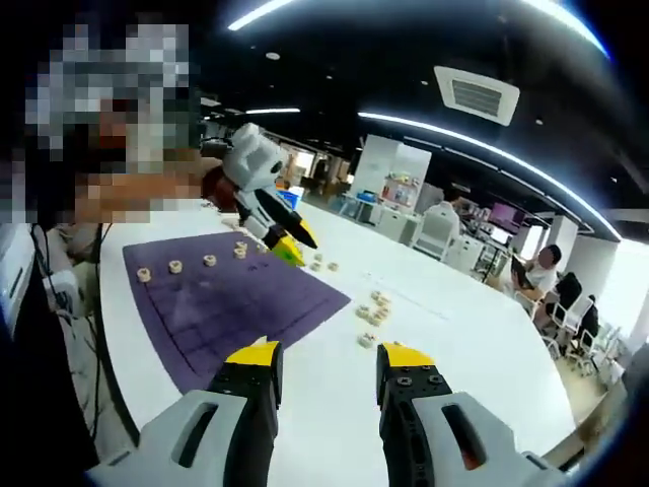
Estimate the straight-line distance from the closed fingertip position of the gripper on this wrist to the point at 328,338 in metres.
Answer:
0.204

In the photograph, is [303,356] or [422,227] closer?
[303,356]

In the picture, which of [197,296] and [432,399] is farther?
[197,296]

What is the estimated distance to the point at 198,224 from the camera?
1.810ft

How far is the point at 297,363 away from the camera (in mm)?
246

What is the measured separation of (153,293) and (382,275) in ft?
1.882

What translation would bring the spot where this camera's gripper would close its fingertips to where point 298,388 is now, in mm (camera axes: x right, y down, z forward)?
(-49, 114, 81)

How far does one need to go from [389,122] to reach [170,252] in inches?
193.49

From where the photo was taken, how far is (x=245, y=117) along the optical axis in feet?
15.447

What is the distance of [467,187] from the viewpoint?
4.733 m

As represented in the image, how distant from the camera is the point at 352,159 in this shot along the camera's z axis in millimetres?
5312

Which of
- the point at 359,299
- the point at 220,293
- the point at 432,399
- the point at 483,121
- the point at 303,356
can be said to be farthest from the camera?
the point at 483,121

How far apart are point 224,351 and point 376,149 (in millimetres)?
5686

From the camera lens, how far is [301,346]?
27.8 cm

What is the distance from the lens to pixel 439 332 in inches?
15.65

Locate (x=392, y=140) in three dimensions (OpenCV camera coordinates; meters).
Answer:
(1.620, -2.692, 4.882)

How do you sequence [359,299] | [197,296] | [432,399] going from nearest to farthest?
[432,399] → [197,296] → [359,299]

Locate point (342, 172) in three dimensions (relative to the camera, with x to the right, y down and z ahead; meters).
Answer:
(0.316, -1.881, 5.374)

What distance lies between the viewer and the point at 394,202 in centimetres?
385.2

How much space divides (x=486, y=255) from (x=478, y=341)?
15.172 ft

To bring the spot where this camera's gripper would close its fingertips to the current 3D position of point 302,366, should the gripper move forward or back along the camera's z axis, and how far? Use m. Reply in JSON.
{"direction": "forward", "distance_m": 0.116}

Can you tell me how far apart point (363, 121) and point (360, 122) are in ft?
0.479

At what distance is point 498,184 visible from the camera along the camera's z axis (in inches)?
166.27

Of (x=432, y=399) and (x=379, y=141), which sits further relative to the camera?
(x=379, y=141)

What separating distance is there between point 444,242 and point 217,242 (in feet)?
8.701

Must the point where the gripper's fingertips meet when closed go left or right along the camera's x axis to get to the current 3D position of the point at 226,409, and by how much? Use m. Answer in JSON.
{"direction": "left", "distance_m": 0.045}

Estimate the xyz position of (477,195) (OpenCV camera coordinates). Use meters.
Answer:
(3.939, -1.326, 4.633)
